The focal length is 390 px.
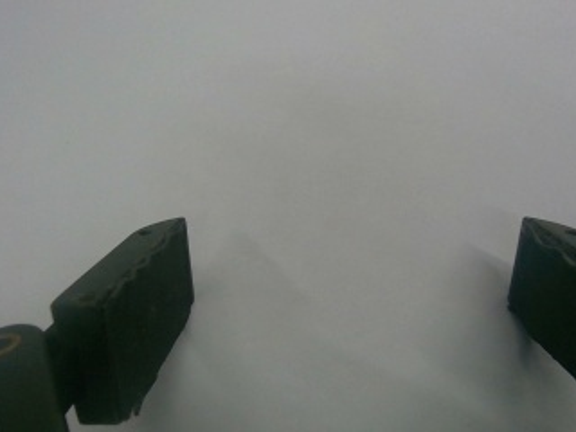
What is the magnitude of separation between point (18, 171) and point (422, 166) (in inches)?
4.92

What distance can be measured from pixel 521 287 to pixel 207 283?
0.248 feet

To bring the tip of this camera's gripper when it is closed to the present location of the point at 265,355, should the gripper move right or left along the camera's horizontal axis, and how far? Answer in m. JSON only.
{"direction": "left", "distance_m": 0.022}

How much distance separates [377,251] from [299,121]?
5.1 cm

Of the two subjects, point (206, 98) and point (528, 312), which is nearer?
point (528, 312)

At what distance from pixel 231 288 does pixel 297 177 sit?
0.127 ft

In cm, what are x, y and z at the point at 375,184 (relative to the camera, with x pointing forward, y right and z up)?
(11.6, 2.6, 0.9)

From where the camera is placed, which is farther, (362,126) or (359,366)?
(362,126)

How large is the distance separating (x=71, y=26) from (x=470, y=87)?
154 millimetres

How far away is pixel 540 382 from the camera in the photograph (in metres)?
0.09

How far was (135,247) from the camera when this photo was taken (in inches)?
2.95

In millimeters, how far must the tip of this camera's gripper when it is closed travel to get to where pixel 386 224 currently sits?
12

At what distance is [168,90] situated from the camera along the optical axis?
0.456 feet

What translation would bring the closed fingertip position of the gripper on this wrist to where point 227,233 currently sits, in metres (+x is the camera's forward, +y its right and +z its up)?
(0.001, -0.034, 0.002)

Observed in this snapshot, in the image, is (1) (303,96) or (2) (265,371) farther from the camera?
(1) (303,96)

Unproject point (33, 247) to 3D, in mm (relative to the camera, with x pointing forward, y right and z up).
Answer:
(114, -71, -9)

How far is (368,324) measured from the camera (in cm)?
9.7

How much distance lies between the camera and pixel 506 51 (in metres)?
0.14

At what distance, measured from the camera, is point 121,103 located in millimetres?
138

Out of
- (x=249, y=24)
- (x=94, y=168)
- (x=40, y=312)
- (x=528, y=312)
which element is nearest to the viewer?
(x=528, y=312)

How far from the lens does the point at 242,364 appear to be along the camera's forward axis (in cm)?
9.5

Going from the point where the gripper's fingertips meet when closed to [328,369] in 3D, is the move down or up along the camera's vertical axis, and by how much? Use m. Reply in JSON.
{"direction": "down", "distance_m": 0.030}

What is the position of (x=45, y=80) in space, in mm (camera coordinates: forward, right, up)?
(145, -86, 49)

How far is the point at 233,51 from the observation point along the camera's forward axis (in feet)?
0.48

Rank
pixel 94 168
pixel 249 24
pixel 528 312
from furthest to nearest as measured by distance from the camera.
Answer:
1. pixel 249 24
2. pixel 94 168
3. pixel 528 312

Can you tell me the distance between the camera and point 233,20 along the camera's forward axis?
154 millimetres

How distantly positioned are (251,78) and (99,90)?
0.05m
